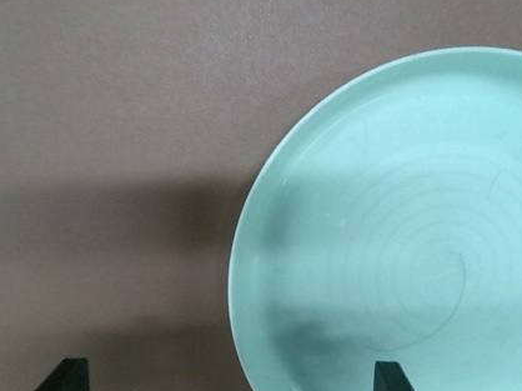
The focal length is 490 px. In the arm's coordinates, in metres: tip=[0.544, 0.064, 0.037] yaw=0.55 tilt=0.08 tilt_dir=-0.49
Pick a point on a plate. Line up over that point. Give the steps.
Plate: pixel (452, 221)
Spot straight below the gripper: (234, 334)
Offset right in the image: about 0.092 m
Offset up in the image: about 0.040 m
Image right, in the arm's axes = (cos(yaw), sin(yaw)) = (cos(0.55), sin(0.55)) = (0.853, 0.523)
Image up, in the arm's axes = (-sin(yaw), cos(yaw)) = (-0.523, 0.853)
Move = offset right * image right + offset up * image up = 0.092 * (0.853, 0.523) + 0.040 * (-0.523, 0.853) = (0.058, 0.082) m
New position = tip + move = (0.544, 0.064) + (0.058, 0.082) = (0.602, 0.146) m
Distance to move = sqrt(0.058^2 + 0.082^2) = 0.100 m
Lined up to begin with (within 0.02 m)? 0.100 >= 0.02, so no
